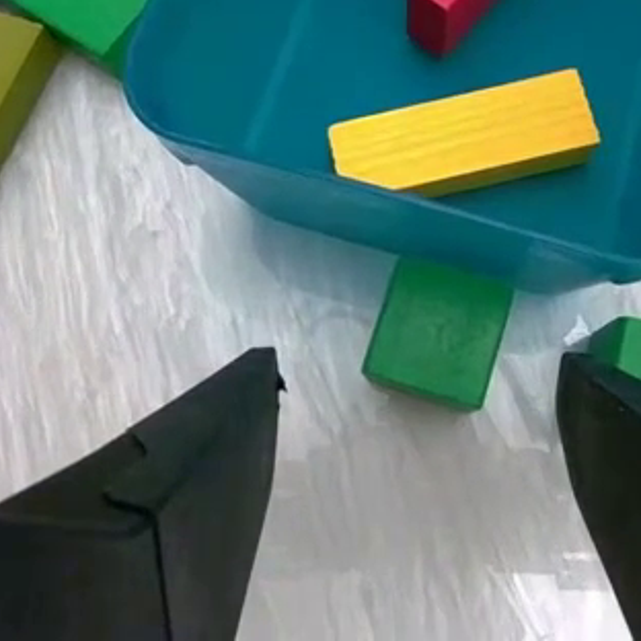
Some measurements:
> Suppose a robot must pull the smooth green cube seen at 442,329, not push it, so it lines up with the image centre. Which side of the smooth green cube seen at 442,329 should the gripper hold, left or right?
left
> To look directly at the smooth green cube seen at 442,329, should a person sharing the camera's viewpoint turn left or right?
right
